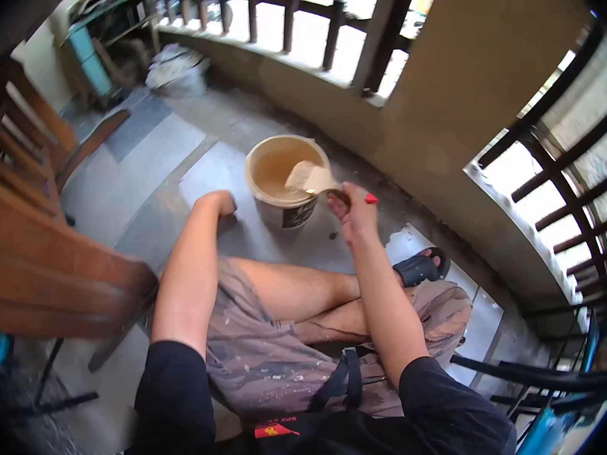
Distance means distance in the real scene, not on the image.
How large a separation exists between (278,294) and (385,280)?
19.0cm

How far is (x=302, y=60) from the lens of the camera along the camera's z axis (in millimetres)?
620

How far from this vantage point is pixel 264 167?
56.6 cm

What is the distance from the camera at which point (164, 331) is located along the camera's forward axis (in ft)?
0.76

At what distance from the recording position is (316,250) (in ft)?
2.05

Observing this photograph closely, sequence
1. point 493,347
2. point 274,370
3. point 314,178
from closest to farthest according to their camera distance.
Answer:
point 274,370
point 314,178
point 493,347

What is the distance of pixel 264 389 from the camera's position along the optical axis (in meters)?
0.34

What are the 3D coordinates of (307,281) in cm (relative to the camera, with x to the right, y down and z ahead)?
(0.7, 10.5, 44.7)

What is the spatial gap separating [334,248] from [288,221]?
0.15 metres

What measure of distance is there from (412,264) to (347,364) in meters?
0.29

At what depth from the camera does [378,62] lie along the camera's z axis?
47.4cm

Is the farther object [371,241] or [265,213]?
[265,213]

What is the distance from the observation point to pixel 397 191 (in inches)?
29.90

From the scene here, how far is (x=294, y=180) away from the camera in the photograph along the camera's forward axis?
0.47 metres

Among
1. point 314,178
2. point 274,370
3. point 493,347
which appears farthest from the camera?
point 493,347

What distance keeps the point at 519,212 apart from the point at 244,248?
865 millimetres

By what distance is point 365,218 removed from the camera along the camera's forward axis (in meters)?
0.42

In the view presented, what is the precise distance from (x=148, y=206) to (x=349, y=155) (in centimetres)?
68.9

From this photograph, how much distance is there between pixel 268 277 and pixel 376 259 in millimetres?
195

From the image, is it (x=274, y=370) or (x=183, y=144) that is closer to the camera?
(x=274, y=370)

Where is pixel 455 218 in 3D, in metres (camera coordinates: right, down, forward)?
(0.510, -0.026, 0.660)

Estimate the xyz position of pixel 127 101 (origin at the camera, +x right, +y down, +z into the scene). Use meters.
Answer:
(-0.824, -0.585, 0.736)

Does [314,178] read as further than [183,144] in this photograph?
No
